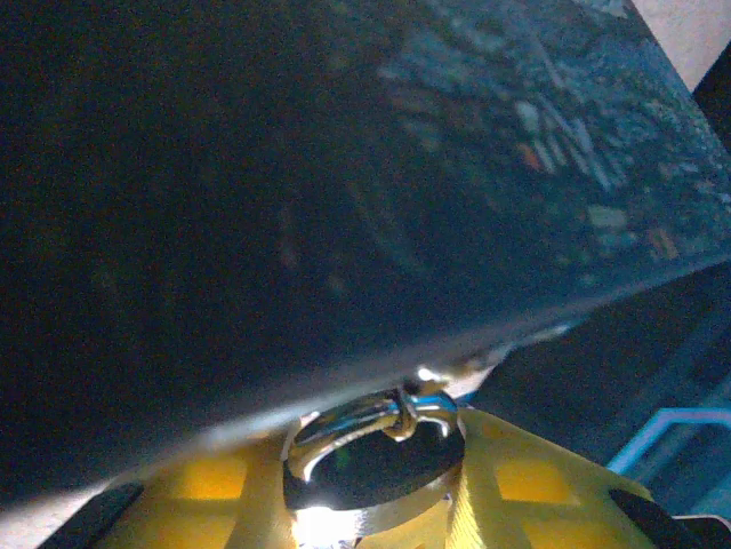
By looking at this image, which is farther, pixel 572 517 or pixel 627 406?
pixel 627 406

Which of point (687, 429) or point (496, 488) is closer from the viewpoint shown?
point (496, 488)

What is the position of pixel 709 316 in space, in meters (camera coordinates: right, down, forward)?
(0.438, 0.054, 0.558)

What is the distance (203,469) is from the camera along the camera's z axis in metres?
0.07

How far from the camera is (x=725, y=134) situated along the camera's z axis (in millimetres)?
559

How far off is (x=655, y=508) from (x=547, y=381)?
0.68m

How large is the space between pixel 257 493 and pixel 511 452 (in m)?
0.04

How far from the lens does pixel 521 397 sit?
69.7 cm

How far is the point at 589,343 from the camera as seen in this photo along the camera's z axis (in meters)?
0.64

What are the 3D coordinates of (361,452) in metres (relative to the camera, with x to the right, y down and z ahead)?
(-0.001, 0.029, 0.072)

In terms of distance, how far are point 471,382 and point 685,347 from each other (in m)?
0.29

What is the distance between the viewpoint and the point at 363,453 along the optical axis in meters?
0.07

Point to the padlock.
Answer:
(371, 464)

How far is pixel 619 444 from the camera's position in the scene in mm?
612

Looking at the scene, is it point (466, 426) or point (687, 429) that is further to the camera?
point (687, 429)

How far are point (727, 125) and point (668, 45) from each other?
232 mm

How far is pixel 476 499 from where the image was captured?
0.240 ft

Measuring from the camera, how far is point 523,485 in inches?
2.46
